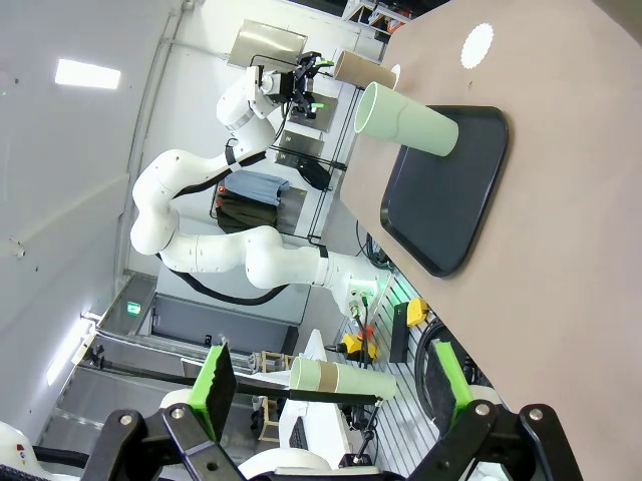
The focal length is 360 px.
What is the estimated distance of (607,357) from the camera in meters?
0.237

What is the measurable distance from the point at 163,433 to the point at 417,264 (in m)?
0.551

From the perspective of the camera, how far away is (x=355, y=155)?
1101mm

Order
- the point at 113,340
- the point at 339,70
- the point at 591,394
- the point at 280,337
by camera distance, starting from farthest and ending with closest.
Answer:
the point at 280,337
the point at 113,340
the point at 339,70
the point at 591,394

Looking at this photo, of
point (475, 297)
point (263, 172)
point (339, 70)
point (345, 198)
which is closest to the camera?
point (475, 297)

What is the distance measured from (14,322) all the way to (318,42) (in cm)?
412.7

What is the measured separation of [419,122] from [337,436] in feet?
2.688

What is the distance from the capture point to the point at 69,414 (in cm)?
253.1

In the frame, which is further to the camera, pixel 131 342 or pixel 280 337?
pixel 280 337

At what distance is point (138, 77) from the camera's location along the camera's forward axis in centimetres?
334.4

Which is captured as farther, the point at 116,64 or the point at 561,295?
the point at 116,64

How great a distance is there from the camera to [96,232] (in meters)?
3.345

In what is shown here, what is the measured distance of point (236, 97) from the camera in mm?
785

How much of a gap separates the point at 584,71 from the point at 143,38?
4.114m

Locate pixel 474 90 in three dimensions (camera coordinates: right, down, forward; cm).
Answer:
(24.9, -26.6, 52.7)

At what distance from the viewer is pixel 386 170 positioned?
0.829 metres

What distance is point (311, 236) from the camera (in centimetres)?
464.9

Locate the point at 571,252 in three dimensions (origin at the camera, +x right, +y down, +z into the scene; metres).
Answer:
(0.246, 0.001, 0.306)

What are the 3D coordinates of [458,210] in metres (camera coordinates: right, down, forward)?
(0.199, -0.060, 0.514)

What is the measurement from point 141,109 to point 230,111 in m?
3.706

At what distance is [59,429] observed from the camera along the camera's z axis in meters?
2.357

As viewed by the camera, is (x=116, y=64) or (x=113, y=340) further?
(x=113, y=340)

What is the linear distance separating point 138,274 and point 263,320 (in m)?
1.944
